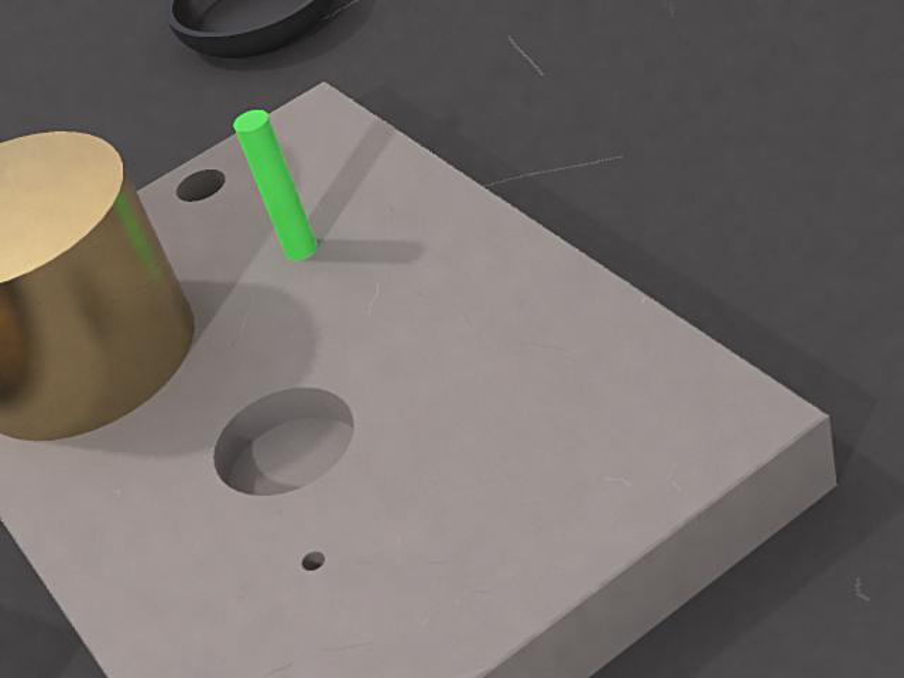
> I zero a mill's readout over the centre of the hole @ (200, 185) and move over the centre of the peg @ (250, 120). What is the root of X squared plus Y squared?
2 inches
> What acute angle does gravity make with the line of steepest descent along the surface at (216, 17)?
90 deg
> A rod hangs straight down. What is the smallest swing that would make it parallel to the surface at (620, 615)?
0 deg
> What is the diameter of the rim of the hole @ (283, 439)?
1 inch
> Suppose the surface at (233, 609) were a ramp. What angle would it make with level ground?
0 deg
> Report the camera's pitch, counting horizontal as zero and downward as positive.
41 deg
